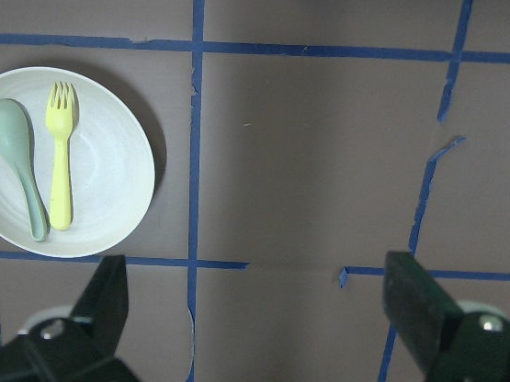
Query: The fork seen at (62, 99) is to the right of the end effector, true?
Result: No.
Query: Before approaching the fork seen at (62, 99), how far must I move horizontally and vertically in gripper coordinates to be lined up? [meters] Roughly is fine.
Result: Left by 0.17 meters and up by 0.04 meters.
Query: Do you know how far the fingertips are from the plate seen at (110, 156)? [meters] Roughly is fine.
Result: 0.31 meters.
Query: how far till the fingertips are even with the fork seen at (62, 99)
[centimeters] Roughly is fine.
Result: 26 centimeters.
